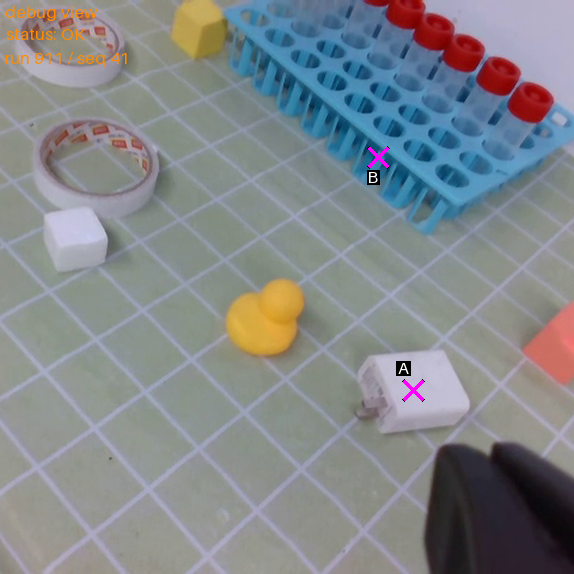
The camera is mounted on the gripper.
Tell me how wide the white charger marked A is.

Side to side, the width of the white charger marked A is about 0.061 m.

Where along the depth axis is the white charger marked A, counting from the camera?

Measured from the camera, the white charger marked A is 0.448 m away.

